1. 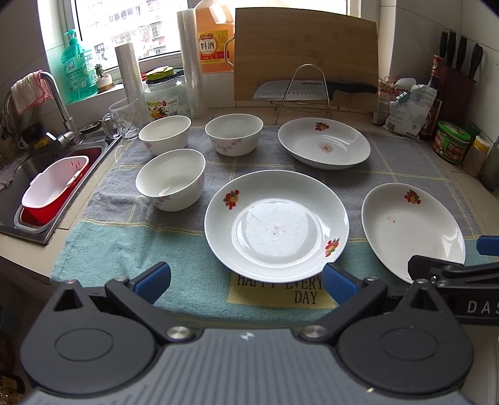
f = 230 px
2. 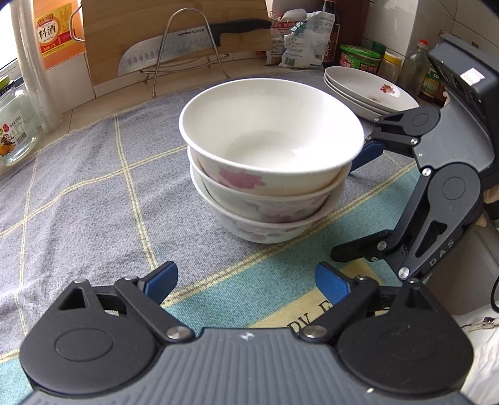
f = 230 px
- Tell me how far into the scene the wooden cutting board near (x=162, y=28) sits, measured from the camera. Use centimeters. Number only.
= 28.0
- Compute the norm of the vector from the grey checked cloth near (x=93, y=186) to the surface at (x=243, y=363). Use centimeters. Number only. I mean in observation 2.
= 23.7
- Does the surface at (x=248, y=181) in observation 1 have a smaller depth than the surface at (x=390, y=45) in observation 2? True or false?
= true
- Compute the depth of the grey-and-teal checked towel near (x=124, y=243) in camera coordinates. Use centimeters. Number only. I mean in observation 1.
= 29.5
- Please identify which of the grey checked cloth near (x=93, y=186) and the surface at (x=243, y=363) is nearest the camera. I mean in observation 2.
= surface at (x=243, y=363)
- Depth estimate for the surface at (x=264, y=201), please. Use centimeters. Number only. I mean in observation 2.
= 11.4
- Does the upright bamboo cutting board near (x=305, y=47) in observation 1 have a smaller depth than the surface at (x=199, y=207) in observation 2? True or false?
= false
